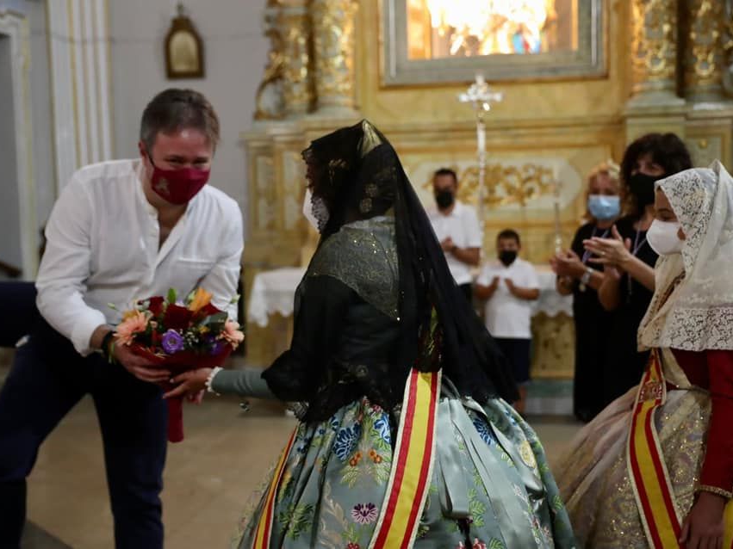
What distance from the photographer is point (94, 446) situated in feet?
16.7

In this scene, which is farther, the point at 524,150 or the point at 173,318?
the point at 524,150

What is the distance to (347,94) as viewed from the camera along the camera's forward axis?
6971 millimetres

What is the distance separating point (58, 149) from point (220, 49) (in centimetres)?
167

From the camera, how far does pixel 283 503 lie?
6.19 ft

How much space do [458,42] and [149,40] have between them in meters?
2.82

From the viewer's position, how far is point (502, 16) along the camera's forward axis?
6.91 metres

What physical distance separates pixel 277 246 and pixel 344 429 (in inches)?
217

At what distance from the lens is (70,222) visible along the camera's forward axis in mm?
2616

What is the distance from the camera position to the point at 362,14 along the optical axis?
7.09 meters

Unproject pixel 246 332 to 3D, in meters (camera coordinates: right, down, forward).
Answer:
(-0.95, 0.46, 6.92)

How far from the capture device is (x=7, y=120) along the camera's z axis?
24.2ft

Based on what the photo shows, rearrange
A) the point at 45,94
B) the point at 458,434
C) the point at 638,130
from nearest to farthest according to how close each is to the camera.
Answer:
the point at 458,434 < the point at 638,130 < the point at 45,94

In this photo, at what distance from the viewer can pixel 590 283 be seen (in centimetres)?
348

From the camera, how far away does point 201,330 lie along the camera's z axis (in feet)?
7.79

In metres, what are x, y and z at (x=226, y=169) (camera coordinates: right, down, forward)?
(-1.24, -0.94, 7.75)

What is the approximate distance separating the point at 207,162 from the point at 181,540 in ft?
5.56

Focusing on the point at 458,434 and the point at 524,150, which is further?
the point at 524,150

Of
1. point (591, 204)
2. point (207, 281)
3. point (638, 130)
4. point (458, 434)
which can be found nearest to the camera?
point (458, 434)

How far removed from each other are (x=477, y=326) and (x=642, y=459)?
0.49 meters

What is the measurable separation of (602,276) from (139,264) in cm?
177

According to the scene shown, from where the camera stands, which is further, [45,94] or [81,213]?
[45,94]

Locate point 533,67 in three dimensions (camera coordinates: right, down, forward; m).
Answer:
(1.32, -1.64, 6.88)
